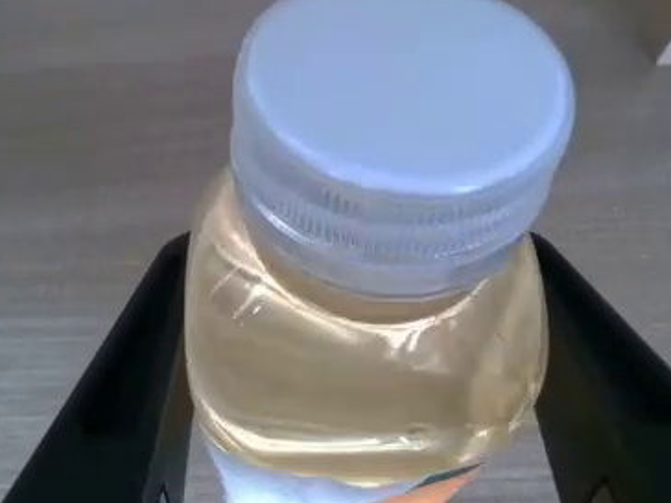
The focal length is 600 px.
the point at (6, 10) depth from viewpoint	38.6 centimeters
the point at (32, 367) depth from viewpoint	27.2 centimeters
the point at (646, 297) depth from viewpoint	29.8 centimeters
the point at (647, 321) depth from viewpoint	29.1 centimeters
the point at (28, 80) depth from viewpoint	35.9 centimeters
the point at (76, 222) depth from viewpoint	31.0 centimeters
